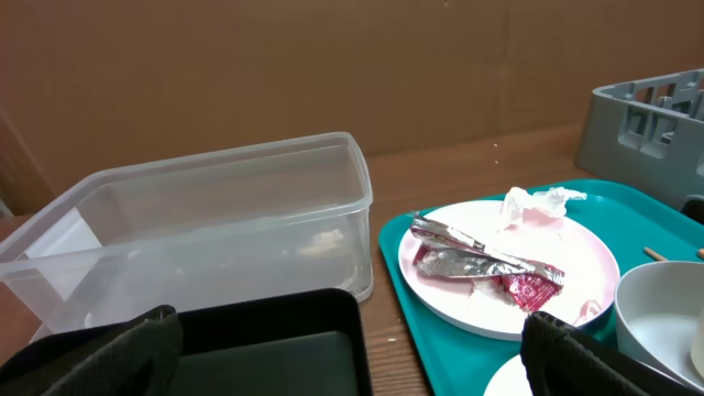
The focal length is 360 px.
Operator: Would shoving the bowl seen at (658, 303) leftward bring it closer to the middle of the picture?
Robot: Yes.
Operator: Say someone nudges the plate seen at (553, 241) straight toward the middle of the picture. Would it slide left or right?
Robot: Left.
